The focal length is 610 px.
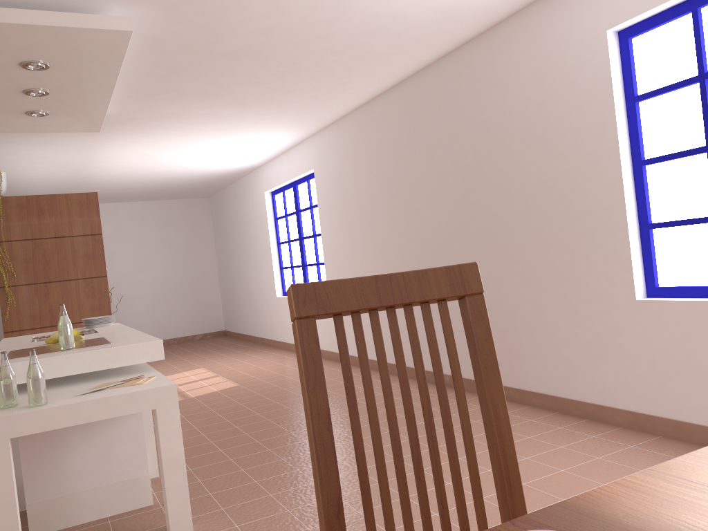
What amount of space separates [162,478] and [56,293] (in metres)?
3.57

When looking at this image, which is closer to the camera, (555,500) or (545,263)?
(555,500)

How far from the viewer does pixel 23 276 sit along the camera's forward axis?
548cm

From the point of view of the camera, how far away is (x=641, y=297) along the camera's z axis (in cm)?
327

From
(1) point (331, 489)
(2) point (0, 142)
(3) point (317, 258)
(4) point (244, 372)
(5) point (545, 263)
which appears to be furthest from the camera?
(3) point (317, 258)

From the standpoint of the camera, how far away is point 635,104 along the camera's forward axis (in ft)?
10.6

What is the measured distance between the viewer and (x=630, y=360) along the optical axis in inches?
131

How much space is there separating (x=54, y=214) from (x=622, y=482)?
5.74 metres

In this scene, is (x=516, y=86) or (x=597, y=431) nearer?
(x=597, y=431)

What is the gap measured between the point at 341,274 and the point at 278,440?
2.74 m

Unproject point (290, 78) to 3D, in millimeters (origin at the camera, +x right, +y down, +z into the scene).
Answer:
(-480, -1404, 4603)

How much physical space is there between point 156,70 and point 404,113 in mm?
1980

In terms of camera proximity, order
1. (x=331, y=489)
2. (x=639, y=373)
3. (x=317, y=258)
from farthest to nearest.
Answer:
(x=317, y=258)
(x=639, y=373)
(x=331, y=489)

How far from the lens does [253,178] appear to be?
8.69 meters

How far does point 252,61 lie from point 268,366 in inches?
150

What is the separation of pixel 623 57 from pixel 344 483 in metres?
2.65

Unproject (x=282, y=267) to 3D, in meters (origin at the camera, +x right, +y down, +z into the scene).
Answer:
(-0.97, 0.02, 8.30)

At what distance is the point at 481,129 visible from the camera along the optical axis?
4.21m

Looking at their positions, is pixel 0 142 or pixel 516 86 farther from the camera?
pixel 0 142

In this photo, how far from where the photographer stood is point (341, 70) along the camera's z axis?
14.9ft

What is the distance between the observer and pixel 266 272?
339 inches

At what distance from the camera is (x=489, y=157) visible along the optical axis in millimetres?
4174

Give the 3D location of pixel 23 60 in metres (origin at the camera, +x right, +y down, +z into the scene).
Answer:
(-1.78, -1.11, 3.31)
